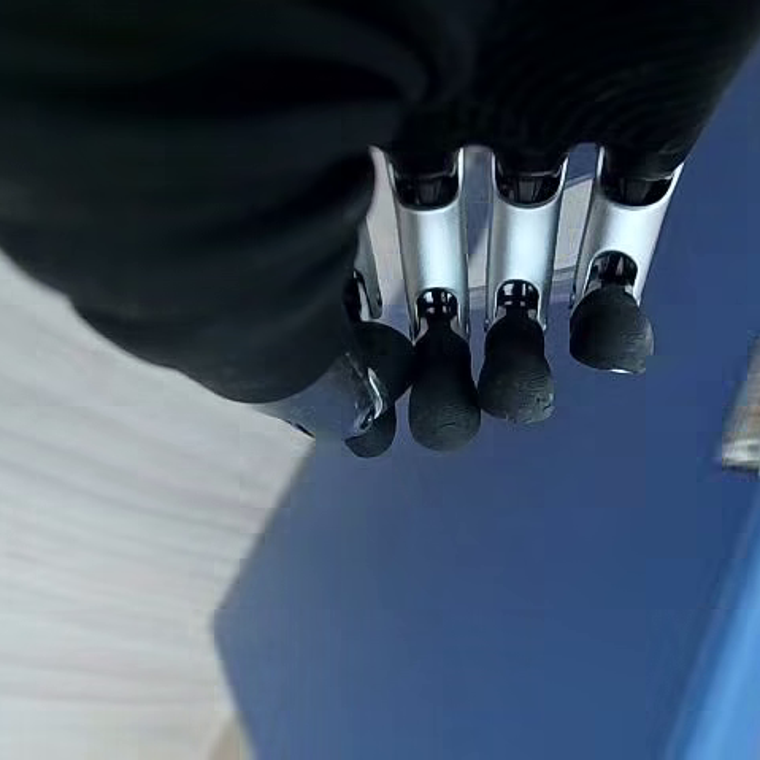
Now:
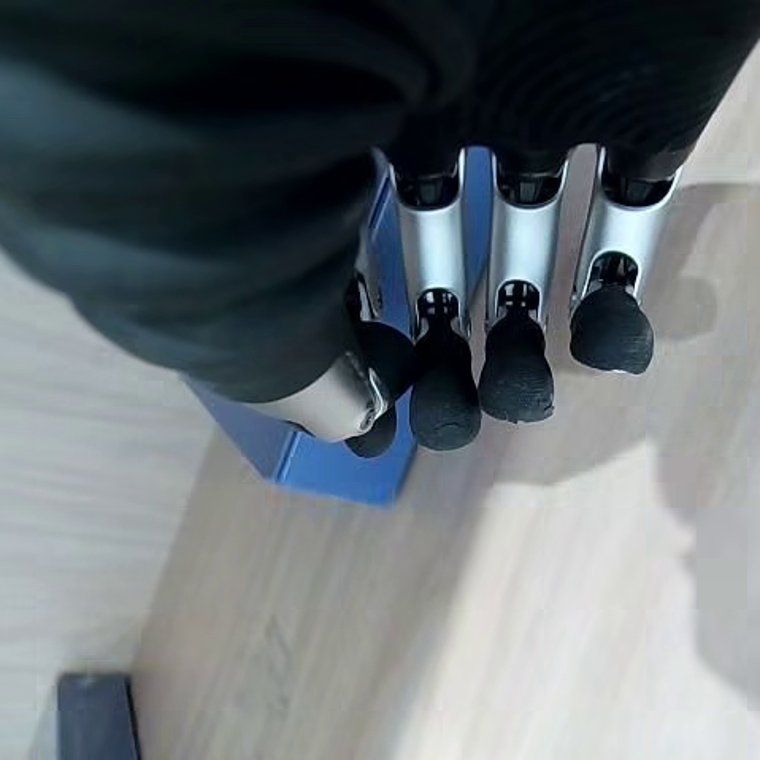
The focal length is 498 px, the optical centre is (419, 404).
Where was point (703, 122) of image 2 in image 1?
on the gripper
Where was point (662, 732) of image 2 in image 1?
out of view
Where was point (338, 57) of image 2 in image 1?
on the gripper
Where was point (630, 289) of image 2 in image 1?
on the gripper
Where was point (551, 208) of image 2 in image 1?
on the gripper
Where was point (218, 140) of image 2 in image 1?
on the gripper
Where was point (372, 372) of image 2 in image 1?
on the gripper
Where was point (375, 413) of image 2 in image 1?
on the gripper
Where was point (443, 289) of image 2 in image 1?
moved
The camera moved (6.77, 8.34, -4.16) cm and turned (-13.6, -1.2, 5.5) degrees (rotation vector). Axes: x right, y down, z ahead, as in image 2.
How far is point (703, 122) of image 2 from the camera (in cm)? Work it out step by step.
In image 1: it moves with the camera, so can't triangulate
Estimated depth ~ 8.2 cm
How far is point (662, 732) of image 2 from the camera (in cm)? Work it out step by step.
In image 1: out of view, so can't triangulate
Estimated depth ~ 13.1 cm
